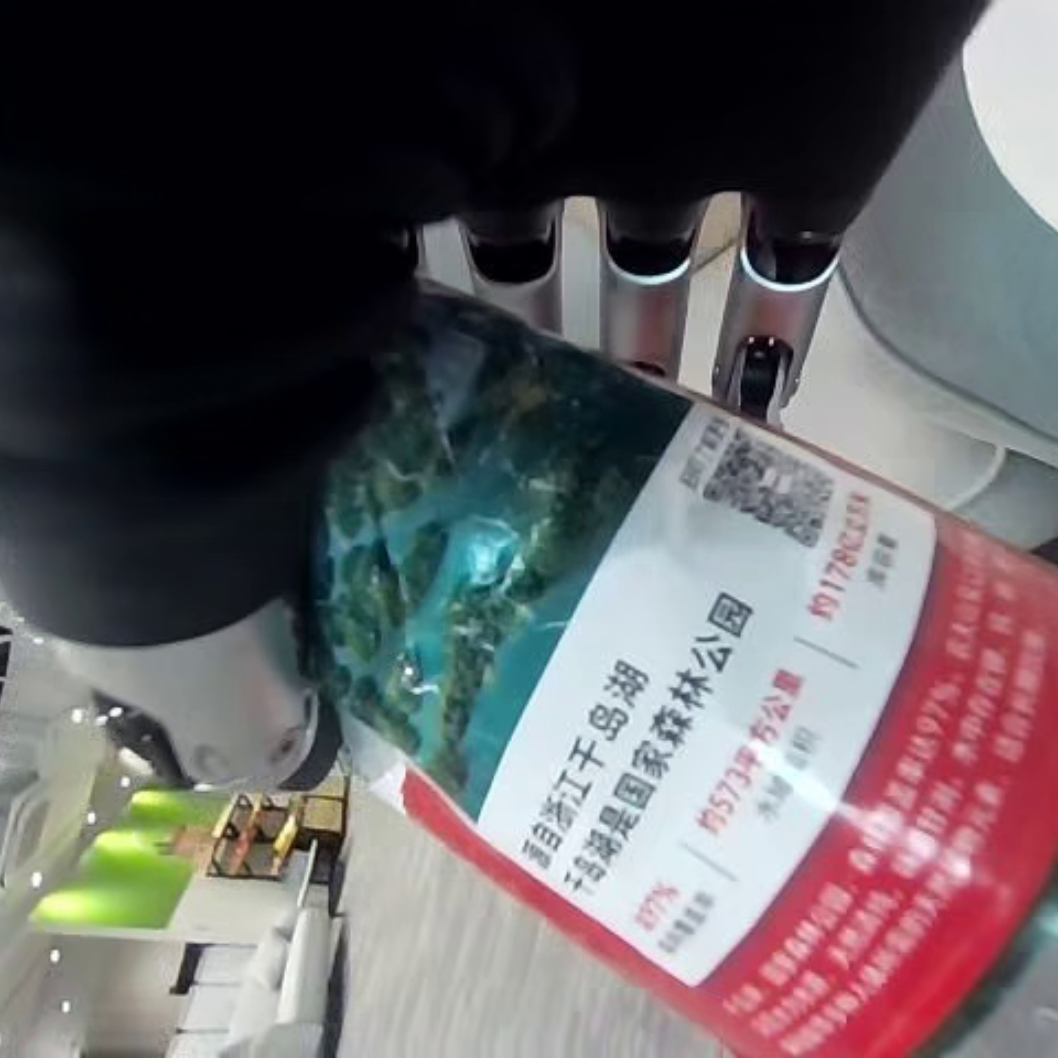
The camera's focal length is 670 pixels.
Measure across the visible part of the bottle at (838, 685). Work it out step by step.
True span ≈ 5.9 cm
Edge pixels: (679, 1006), (927, 509)
Apparent span = √((927 − 679)² + (1006 − 509)²) = 555 px
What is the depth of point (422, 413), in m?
0.07
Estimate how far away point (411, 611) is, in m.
0.07
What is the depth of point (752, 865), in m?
0.07
